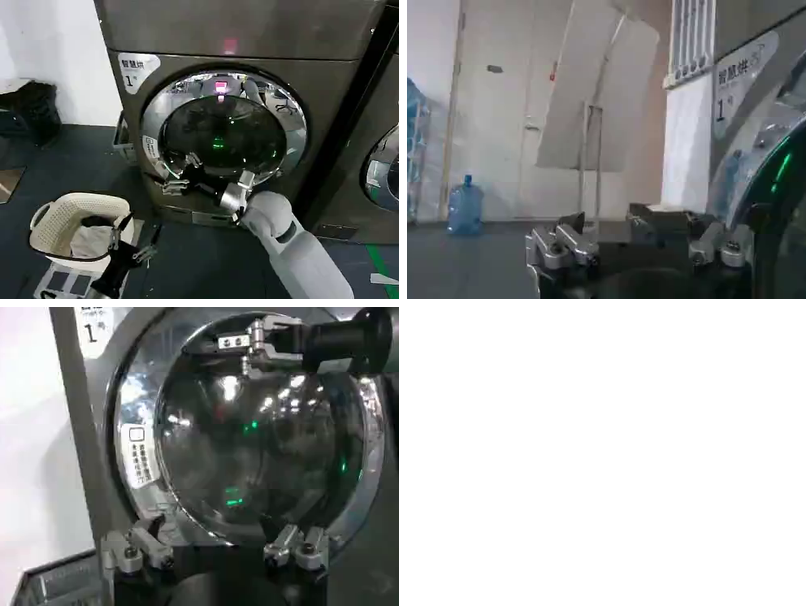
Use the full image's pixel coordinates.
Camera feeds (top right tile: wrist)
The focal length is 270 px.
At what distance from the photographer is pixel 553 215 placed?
11.380 ft

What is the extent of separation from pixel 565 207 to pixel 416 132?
1.838m

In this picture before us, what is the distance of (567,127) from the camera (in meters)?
1.465

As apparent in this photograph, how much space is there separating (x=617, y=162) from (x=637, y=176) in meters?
2.025

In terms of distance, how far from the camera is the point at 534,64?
355.2 centimetres

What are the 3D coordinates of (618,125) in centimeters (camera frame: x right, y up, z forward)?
(7.6, 14.4, 163.6)

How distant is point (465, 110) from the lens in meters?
3.320

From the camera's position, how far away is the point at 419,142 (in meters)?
3.076

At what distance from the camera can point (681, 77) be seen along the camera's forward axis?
6.333ft

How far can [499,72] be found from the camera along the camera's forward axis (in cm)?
344.1

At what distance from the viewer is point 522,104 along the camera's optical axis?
349.1 cm

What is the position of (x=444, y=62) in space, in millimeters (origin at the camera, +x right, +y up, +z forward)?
(-1888, 1020, 3282)

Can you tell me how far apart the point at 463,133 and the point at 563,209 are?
150.7 centimetres

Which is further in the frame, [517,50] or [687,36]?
[517,50]

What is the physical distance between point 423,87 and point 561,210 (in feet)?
7.050

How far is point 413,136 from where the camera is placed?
9.594 feet

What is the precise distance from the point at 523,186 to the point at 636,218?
83.44 inches

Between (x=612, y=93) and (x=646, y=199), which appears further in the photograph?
(x=646, y=199)

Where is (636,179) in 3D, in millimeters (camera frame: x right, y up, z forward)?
(416, -407, 3668)

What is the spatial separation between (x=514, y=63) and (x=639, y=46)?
7.951 ft
